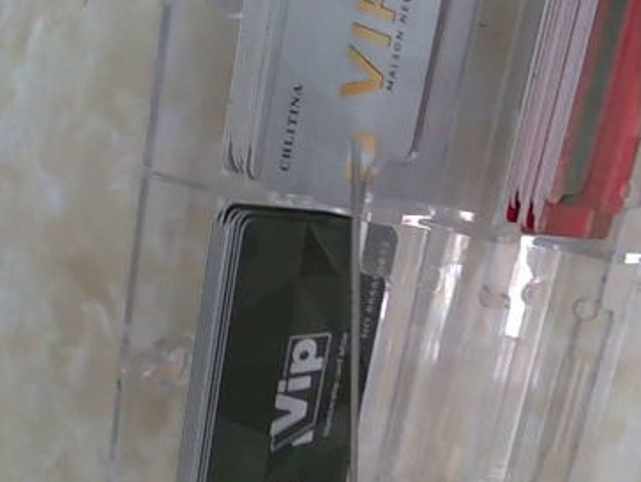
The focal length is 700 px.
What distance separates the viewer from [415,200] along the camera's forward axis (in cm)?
18.0

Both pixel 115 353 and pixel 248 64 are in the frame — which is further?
pixel 115 353

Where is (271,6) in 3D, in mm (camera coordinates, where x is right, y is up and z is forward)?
(-10, 47, 145)

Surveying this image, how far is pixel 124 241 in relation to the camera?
0.301 metres

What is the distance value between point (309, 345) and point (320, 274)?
0.018m

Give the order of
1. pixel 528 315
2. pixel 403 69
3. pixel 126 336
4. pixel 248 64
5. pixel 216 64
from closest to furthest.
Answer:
pixel 248 64 < pixel 403 69 < pixel 528 315 < pixel 216 64 < pixel 126 336

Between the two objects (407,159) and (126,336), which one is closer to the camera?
(407,159)

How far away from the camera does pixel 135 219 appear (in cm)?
29.8

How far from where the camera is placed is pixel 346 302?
17.6 centimetres

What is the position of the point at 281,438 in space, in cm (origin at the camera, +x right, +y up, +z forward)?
(-1.0, -4.9, 17.0)

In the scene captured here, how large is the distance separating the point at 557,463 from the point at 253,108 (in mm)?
146

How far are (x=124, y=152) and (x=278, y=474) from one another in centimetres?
17.5

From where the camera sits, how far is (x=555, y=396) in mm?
211

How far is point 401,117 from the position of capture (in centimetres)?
17.0

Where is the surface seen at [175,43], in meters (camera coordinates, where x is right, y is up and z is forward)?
(-0.057, 0.077, 0.285)

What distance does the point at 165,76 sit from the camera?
0.288 metres

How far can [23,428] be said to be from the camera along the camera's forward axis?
339 mm

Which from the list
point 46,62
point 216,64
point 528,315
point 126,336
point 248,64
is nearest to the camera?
point 248,64

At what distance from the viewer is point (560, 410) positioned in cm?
21.0

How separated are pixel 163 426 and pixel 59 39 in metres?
0.175

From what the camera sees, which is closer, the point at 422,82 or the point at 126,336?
the point at 422,82

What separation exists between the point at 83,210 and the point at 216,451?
0.184m

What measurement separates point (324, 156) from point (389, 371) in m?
0.104
